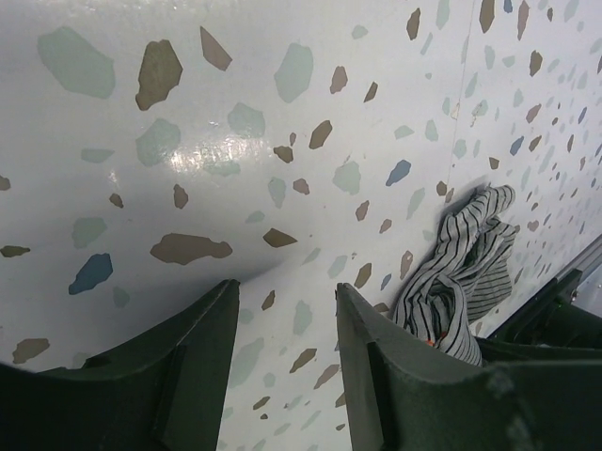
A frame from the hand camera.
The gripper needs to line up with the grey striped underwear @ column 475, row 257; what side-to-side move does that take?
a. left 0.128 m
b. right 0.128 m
b
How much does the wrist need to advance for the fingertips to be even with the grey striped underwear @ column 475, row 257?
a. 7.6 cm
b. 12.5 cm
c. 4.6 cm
a
